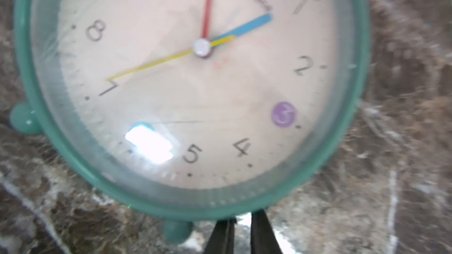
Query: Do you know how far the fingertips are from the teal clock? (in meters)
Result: roughly 0.084 m
